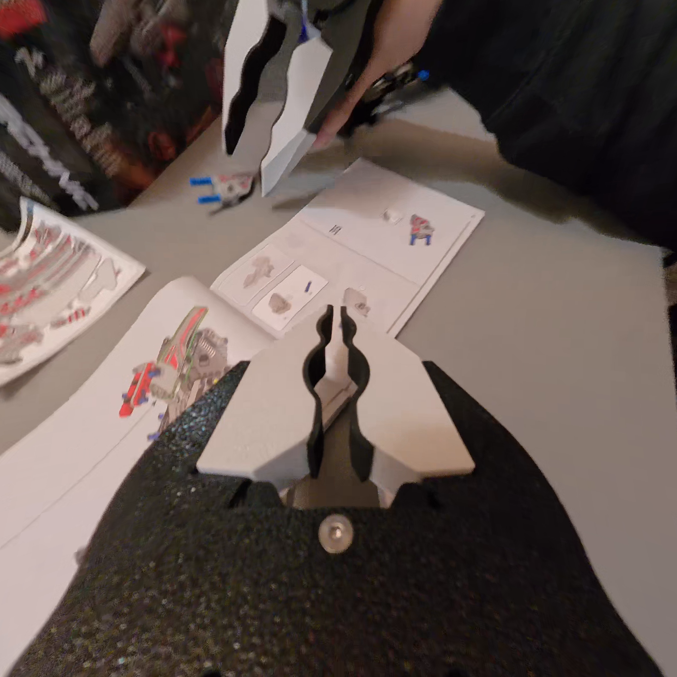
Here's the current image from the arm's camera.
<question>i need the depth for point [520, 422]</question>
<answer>16.8cm.</answer>
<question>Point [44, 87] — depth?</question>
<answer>17.2cm.</answer>
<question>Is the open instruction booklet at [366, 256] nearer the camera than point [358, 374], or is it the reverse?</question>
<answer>Point [358, 374].</answer>
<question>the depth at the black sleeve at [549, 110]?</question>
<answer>18.1cm.</answer>
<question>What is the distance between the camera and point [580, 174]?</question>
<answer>21.1cm.</answer>
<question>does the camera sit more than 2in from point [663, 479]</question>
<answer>Yes.</answer>
